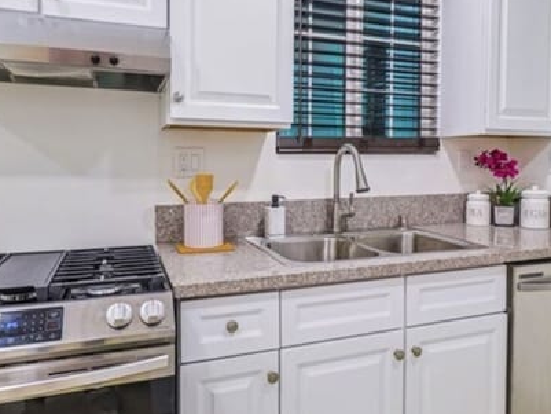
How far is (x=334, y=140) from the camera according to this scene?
215cm

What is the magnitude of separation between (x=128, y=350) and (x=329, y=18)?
5.41 feet

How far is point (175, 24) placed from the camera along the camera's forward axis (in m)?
1.54

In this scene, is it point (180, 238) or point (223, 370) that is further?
point (180, 238)

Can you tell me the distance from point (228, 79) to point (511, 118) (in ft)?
4.40

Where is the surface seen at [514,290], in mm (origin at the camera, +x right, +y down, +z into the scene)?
(892, 310, 1713)

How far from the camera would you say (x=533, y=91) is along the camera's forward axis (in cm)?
211

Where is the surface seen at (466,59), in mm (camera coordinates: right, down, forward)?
(910, -701, 2123)

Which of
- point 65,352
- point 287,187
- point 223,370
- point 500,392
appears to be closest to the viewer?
point 65,352

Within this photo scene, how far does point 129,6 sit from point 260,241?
1.00 meters

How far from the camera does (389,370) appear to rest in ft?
5.22

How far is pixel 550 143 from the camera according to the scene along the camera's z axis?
225 cm

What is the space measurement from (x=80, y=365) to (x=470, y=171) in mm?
2044

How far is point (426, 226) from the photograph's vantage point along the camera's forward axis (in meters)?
2.29

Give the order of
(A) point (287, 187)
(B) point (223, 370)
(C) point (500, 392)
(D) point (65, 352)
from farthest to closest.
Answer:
(A) point (287, 187) > (C) point (500, 392) > (B) point (223, 370) > (D) point (65, 352)

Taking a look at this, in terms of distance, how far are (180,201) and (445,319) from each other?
111 cm

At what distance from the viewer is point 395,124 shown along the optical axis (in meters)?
2.28

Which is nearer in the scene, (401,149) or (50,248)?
(50,248)

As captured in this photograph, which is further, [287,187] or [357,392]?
[287,187]

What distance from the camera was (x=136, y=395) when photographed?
1.20 meters

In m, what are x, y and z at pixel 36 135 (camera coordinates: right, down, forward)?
(-0.88, -0.27, 1.72)

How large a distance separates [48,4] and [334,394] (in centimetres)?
151

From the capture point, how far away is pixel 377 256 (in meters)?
1.70
